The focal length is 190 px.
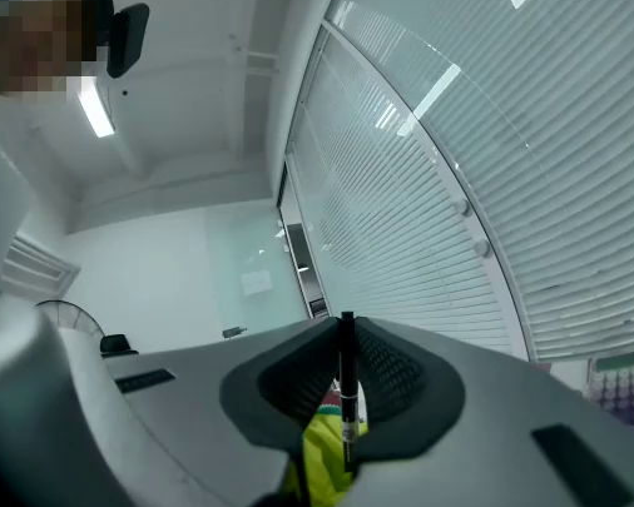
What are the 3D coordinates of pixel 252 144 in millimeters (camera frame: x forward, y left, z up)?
(2341, 938, 1463)

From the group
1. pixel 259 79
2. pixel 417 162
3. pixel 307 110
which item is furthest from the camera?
pixel 259 79

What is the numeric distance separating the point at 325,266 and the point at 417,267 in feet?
2.45

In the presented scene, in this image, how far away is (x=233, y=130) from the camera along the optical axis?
206.3 centimetres

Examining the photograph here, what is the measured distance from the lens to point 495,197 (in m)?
0.26

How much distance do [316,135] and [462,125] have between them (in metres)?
0.86

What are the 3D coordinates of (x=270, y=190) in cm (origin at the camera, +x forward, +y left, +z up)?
(231.4, 60.9, 77.5)

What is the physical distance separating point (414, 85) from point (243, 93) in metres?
2.13

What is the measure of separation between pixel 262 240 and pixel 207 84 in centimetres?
179.4

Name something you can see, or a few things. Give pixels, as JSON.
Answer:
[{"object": "pen", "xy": [347, 393]}]

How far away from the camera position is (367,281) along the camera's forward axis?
2.575ft

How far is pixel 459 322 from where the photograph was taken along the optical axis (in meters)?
0.41

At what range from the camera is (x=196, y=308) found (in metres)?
1.69

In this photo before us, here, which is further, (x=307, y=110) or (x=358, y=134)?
(x=307, y=110)

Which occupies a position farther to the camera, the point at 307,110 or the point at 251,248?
the point at 251,248

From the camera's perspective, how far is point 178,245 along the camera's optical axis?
1.83 m

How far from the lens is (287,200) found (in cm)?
214.6

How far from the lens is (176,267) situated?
5.780 ft
